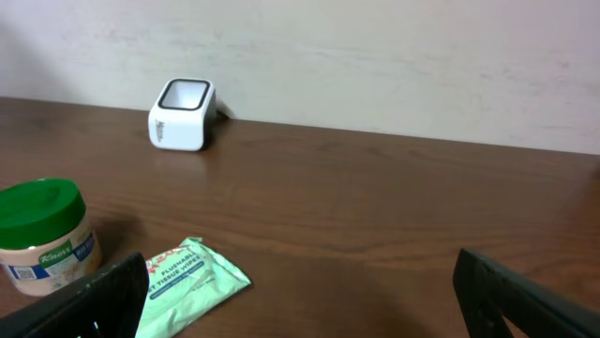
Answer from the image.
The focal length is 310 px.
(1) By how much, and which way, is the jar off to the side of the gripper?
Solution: 19.2 cm to the left, roughly.
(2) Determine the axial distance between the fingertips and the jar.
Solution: About 11.2 cm.
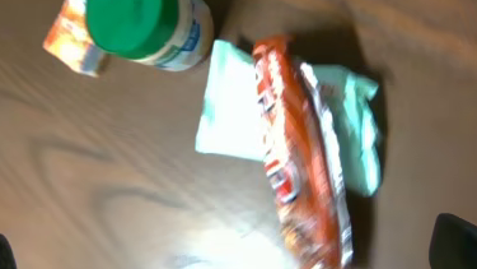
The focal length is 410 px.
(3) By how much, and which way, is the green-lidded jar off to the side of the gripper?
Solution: 4.2 cm to the left, roughly.
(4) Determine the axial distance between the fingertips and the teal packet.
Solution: About 19.5 cm.
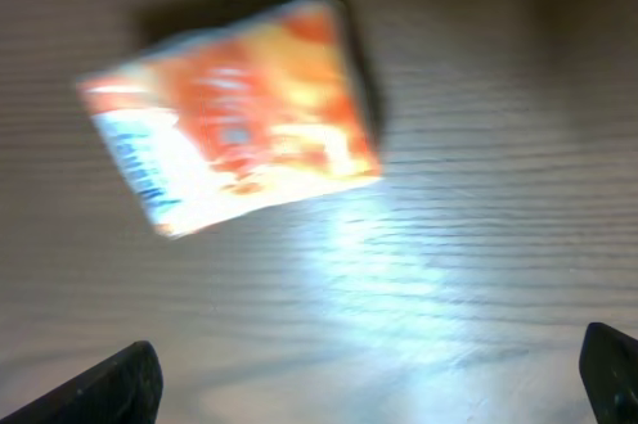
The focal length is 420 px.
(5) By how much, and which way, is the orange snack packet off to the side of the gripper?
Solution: 3.8 cm to the left, roughly.
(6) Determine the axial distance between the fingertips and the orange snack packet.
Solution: About 4.7 cm.
